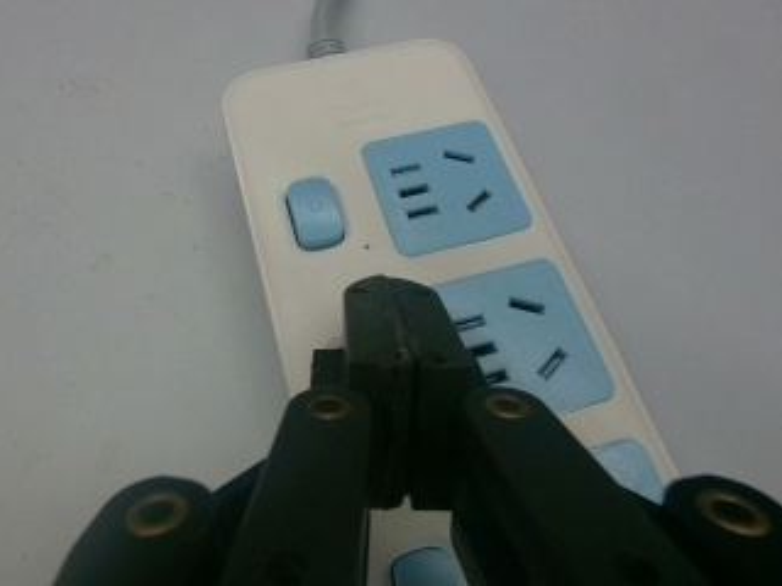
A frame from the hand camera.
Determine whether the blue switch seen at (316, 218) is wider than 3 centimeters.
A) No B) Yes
A
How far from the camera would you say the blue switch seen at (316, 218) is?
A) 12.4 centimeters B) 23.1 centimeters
A
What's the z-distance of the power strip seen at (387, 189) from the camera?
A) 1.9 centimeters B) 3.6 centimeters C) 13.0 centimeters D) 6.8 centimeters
C
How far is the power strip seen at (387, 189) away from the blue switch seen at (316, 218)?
2.0 centimeters
